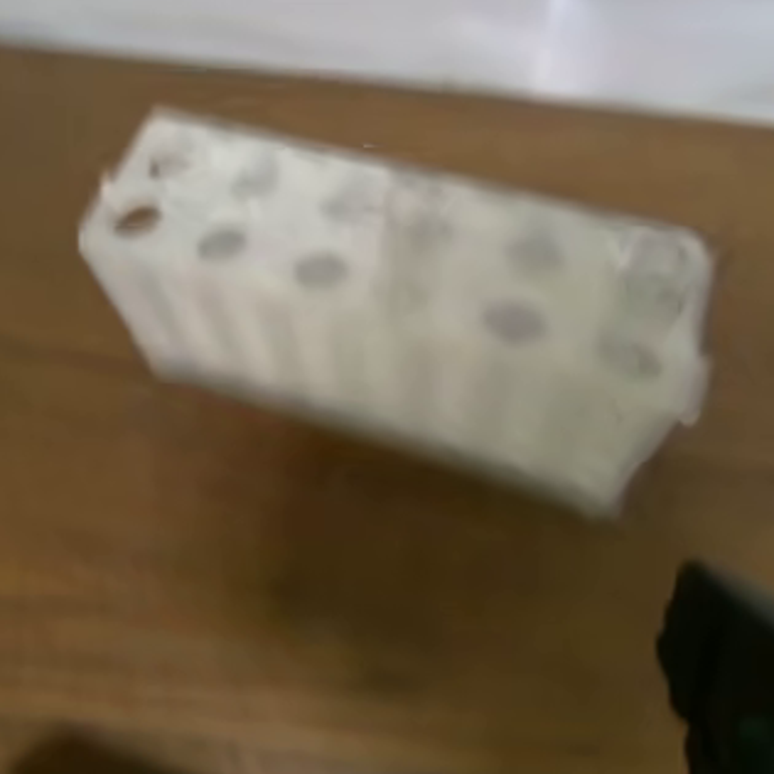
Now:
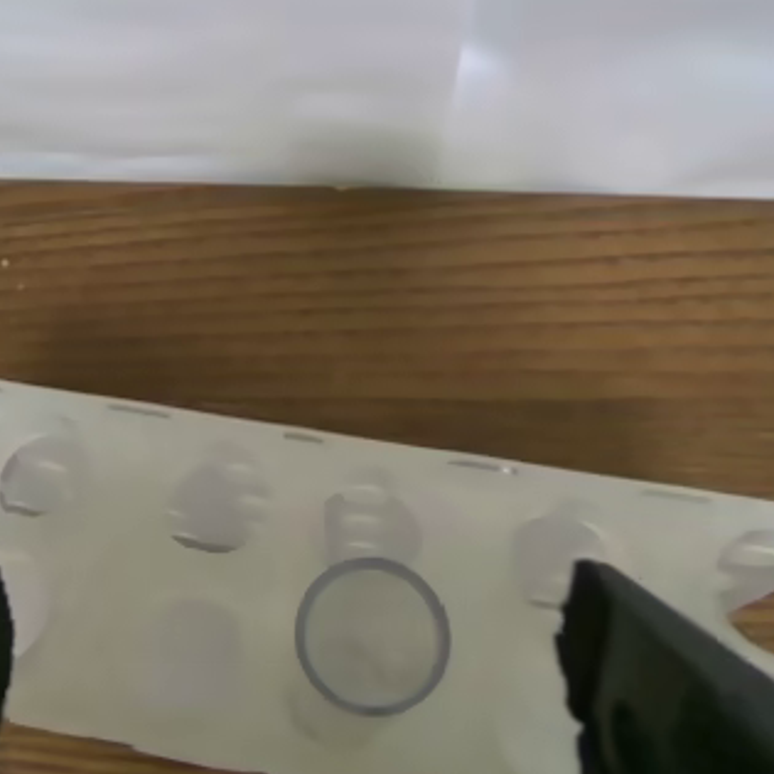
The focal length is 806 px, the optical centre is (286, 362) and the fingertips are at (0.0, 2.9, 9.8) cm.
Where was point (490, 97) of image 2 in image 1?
[571, 28]
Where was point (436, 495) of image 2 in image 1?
[468, 210]
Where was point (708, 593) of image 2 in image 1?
[616, 279]
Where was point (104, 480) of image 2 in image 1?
[288, 190]
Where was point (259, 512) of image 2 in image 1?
[369, 211]
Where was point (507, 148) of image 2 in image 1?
[584, 68]
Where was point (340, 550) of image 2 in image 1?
[410, 229]
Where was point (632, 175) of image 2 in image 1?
[674, 95]
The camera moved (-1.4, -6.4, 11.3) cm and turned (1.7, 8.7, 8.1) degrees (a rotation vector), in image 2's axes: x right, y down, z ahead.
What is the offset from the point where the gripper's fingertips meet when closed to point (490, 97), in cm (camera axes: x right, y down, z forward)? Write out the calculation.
In image 1: (571, 28)
Lens distortion: small
Without the rotation = (571, 28) rotated by (-1.7, -8.7, -8.1) degrees = (392, 41)
Disparity in x = 392 - 490 = -98 px
Pixels from centre = 392 - 286 = 106 px
Depth = (focal length * move right - pixels from centre * move ahead) / disparity = (806 * (-1.4) - 106 * 11.3) / (-98) = (-1128.4 - 1197.8) / (-98) = -2326.2 / (-98) = 23.7 cm
Right of the camera = (x - centre x) * depth / focal length = (490 - 286) * 23.7 / 806 = 6.0 cm
Down from the camera = (y - centre y) * depth / focal length = (97 - 362) * 23.7 / 806 = -7.8 cm
Offset = (right, down, depth) - fingertips = (6.0, -7.8, 23.7) - (0.0, 2.9, 9.8) = (6.0, -10.7, 13.9) cm
Between the fingers? no
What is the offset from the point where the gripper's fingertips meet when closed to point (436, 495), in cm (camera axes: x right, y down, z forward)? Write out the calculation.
In image 1: (468, 210)
Lens distortion: small
Without the rotation = (468, 210) rotated by (-1.7, -8.7, -8.1) degrees = (322, 222)
Disparity in y = 222 - 495 = -273 px
Pixels from centre = 222 - 362 = -140 px
Depth = (focal length * move down - pixels from centre * move ahead) / disparity = (806 * (-6.4) - (-140) * 11.3) / (-273) = (-5158.4 - (-1582)) / (-273) = -3576.4 / (-273) = 13.1 cm
Right of the camera = (x - centre x) * depth / focal length = (436 - 286) * 13.1 / 806 = 2.4 cm
Down from the camera = (y - centre y) * depth / focal length = (495 - 362) * 13.1 / 806 = 2.2 cm
Offset = (right, down, depth) - fingertips = (2.4, 2.2, 13.1) - (0.0, 2.9, 9.8) = (2.4, -0.7, 3.3) cm
Between the fingers? no
